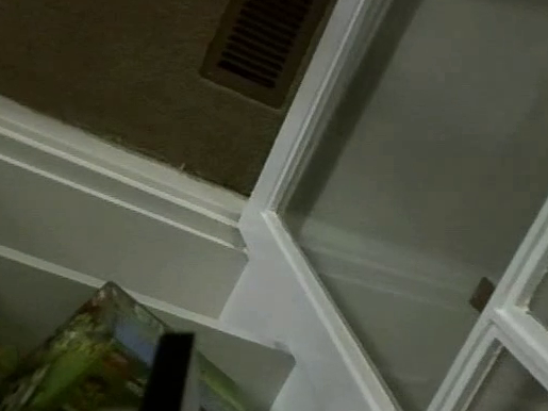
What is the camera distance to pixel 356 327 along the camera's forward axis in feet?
2.66

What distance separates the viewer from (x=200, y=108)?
3.932 ft

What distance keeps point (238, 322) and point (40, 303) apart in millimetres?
371

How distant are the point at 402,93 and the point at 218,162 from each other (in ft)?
1.39

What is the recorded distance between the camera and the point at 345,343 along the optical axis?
768 millimetres

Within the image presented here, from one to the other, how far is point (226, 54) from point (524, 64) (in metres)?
0.59

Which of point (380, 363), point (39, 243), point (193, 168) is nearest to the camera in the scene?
point (380, 363)

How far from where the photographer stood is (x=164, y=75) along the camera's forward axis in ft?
3.83

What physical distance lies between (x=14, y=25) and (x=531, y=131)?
0.76m

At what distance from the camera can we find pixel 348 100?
1.04 metres

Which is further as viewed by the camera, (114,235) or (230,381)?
(114,235)

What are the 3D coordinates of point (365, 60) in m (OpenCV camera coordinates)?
(0.118, -0.187, 1.026)

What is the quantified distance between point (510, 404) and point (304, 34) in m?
0.78

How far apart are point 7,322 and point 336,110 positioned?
1.689 ft

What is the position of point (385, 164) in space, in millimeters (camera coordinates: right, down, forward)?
(123, -44, 866)

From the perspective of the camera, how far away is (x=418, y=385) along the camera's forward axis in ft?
2.19

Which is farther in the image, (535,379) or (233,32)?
(233,32)

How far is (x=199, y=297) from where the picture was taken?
1.19 metres

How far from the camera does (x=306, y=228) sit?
1.04m

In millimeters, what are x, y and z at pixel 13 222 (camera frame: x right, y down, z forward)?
(-361, 23, 1077)

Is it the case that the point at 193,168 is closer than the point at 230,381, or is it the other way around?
the point at 230,381

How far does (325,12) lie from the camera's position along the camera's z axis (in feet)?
3.94

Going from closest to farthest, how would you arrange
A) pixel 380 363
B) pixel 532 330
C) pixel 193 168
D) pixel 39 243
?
pixel 532 330, pixel 380 363, pixel 39 243, pixel 193 168
